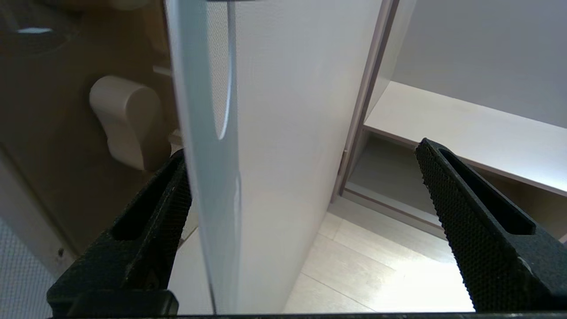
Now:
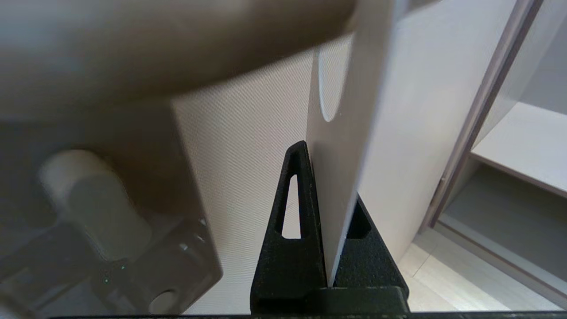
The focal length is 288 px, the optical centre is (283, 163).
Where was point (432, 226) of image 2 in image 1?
[341, 194]
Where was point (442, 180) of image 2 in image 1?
[344, 151]
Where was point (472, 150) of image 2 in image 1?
[364, 123]
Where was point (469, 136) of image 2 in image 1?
[361, 112]
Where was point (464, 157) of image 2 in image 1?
[359, 130]
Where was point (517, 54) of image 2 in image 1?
[387, 40]
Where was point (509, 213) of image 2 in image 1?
[395, 173]
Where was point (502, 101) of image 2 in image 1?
[380, 80]
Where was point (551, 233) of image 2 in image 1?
[424, 182]
